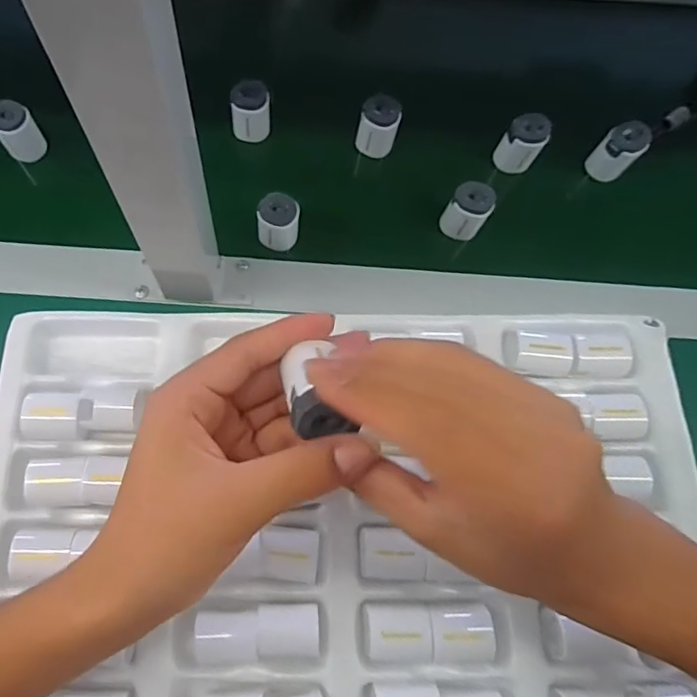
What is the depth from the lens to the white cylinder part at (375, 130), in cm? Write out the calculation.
Edges: (387, 94), (367, 157)
Physical size parallel to the image plane ~ 5.4 cm
Size in the image = sqrt((387 - 367)**2 + (157 - 94)**2) = 66 px
Focal length ~ 530 px
Distance = focal length * physical size / size in the image = 530 * 5.4 / 66 = 43.4 cm
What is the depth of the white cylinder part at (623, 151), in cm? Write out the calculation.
Edges: (590, 178), (646, 124)
Physical size parallel to the image plane ~ 6.3 cm
Size in the image = sqrt((646 - 590)**2 + (178 - 124)**2) = 78 px
Distance = focal length * physical size / size in the image = 530 * 6.3 / 78 = 42.8 cm
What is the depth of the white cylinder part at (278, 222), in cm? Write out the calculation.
Edges: (278, 192), (278, 252)
Physical size parallel to the image plane ~ 4.6 cm
Size in the image = 252 - 192 = 60 px
Distance = focal length * physical size / size in the image = 530 * 4.6 / 60 = 40.6 cm
